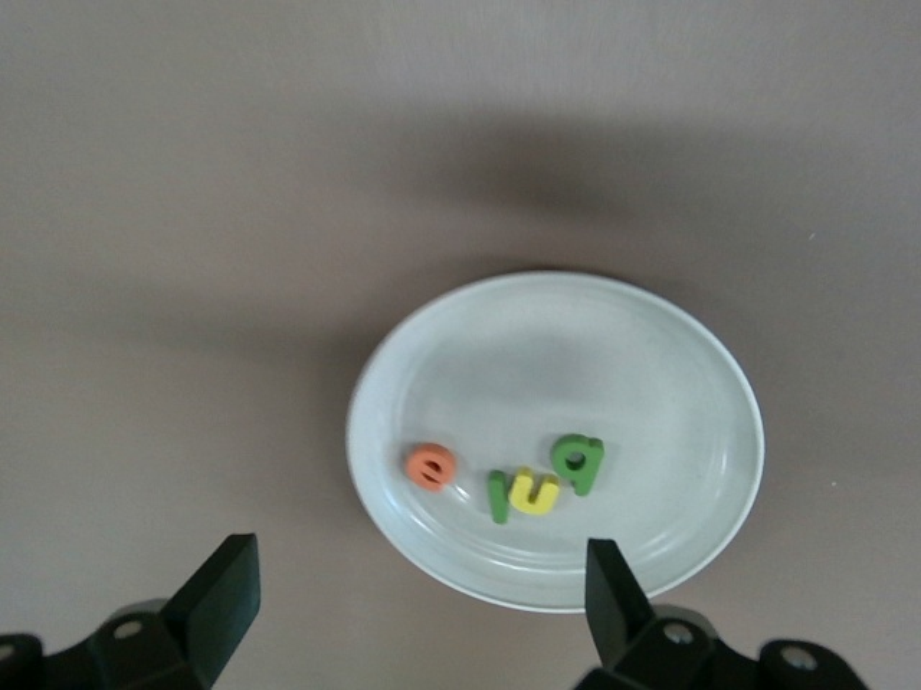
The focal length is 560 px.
What distance is the beige plate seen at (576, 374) from the robot's fingertips? (Unit: m)
0.134 m
